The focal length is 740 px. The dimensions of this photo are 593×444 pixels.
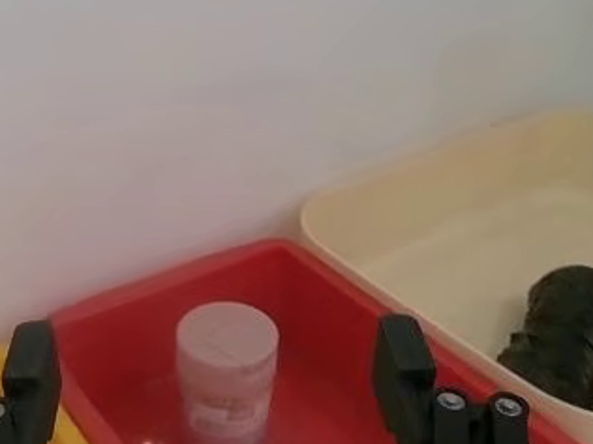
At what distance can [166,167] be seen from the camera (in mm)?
411

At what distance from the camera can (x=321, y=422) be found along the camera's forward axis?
16.78 inches

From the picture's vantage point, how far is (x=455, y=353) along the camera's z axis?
0.382 m

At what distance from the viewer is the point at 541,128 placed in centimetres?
67.2

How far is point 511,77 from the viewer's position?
624mm

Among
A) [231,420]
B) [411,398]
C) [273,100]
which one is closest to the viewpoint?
[411,398]

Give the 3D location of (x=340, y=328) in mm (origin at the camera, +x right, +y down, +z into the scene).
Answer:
(25, 62, 430)

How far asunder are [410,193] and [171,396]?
24.9 centimetres

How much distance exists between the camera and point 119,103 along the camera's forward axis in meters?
0.371

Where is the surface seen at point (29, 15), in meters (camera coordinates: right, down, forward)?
(-0.117, -0.090, 0.317)

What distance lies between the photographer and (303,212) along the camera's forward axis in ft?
1.596

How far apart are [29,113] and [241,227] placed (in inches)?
6.96

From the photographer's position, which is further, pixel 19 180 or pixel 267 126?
pixel 267 126

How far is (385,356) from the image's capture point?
0.551ft

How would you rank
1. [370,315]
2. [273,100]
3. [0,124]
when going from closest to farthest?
[0,124], [370,315], [273,100]

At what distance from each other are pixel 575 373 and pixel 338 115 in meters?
0.213

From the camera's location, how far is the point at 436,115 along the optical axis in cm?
57.7

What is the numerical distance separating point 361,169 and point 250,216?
10.2 cm

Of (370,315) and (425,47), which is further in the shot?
(425,47)

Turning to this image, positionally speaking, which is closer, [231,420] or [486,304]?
[231,420]

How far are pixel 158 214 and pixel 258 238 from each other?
9.1 centimetres

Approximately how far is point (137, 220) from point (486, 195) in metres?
0.345

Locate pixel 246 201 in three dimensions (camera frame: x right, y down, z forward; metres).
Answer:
(-0.032, -0.013, 0.471)
